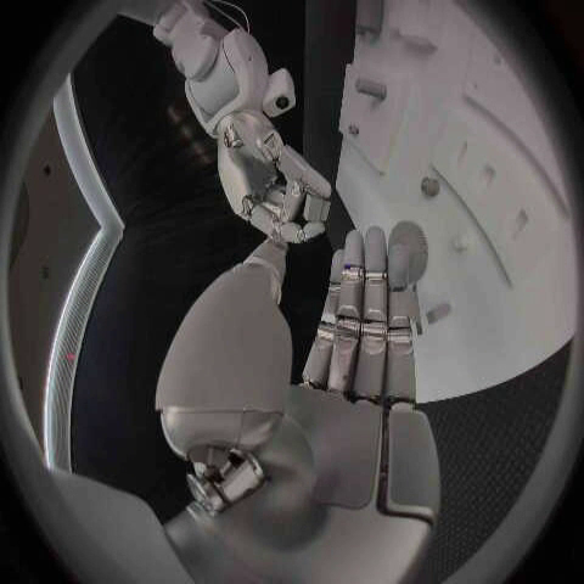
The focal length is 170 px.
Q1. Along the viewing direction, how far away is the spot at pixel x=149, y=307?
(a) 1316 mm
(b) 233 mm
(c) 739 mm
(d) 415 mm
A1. c

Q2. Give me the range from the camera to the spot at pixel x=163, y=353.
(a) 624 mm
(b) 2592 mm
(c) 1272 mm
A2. a

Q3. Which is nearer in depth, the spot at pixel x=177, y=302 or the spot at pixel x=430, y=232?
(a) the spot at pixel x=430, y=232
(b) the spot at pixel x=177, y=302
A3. a

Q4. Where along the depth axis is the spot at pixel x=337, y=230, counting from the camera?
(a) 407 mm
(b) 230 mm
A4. a

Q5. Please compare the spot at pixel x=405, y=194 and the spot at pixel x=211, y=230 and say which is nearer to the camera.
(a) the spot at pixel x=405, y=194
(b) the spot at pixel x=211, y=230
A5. a

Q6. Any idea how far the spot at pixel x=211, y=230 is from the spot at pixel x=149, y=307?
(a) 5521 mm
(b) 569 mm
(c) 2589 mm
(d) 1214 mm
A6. b

